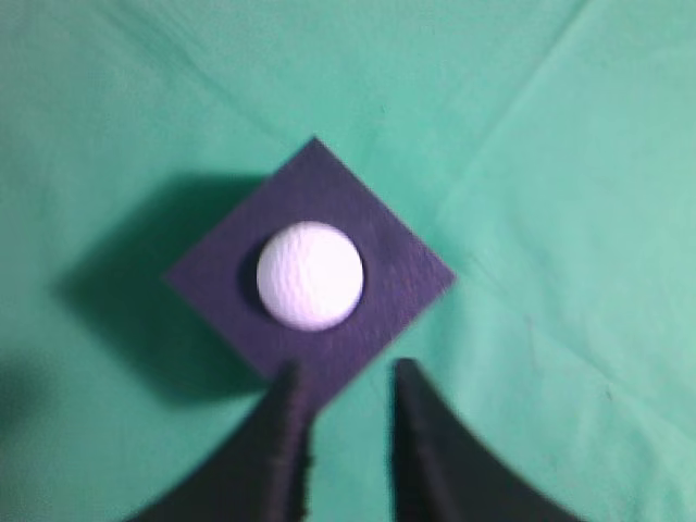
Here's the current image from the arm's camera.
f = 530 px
If I'm looking through this camera, how far away is the ball near [309, 276]? A rough figure will do. Roughly 19 cm.
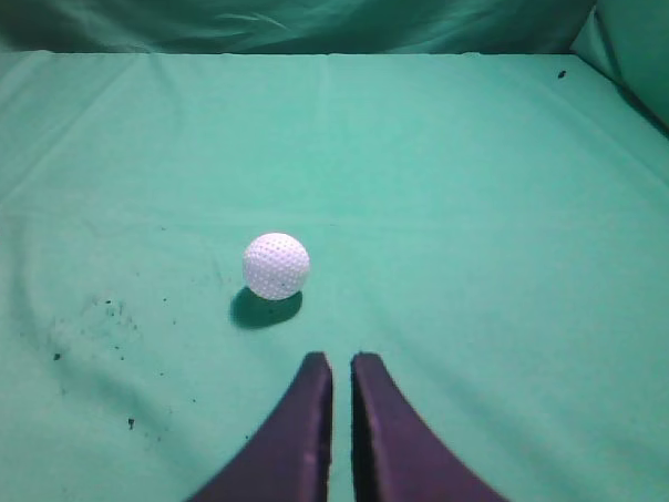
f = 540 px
If I'm looking through this camera, how far away is the white dimpled ball near [275, 266]? A rough figure will do. Roughly 31 cm.
